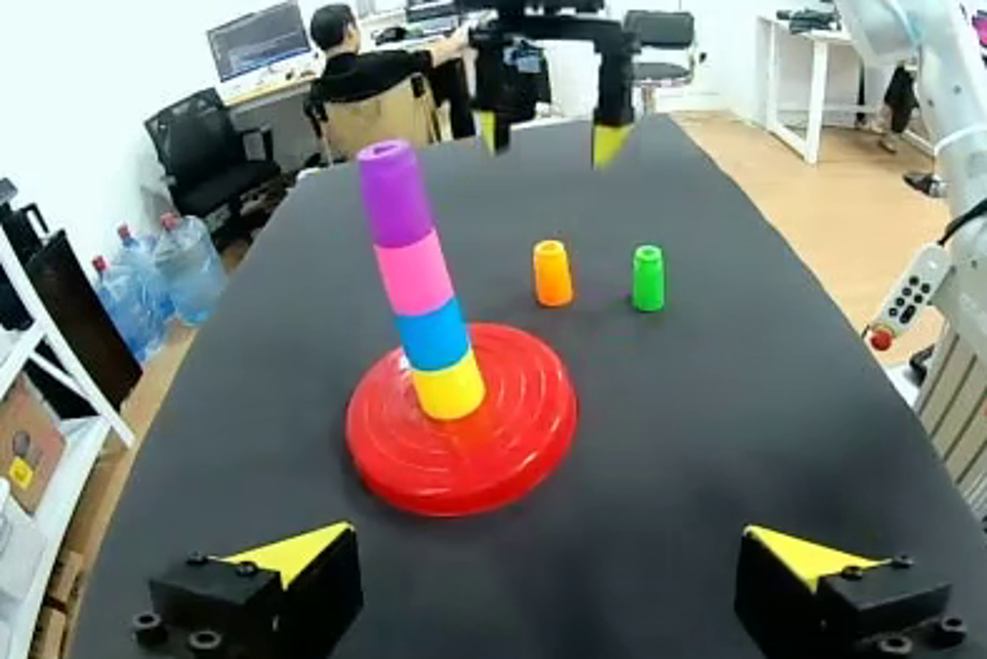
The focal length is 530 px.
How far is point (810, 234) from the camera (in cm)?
200.1
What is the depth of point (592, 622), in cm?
26.2
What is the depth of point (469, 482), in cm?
32.3
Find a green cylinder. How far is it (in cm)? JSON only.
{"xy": [650, 274], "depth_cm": 44.3}
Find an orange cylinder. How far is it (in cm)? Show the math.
Position in the image: (552, 269)
Edges: (553, 241), (553, 306)
Span in the image = 306 − 241 = 65 px
True span ≈ 6.0 cm
Distance = focal length × true span / span in the image = 530 × 6.0 / 65 = 48.9 cm
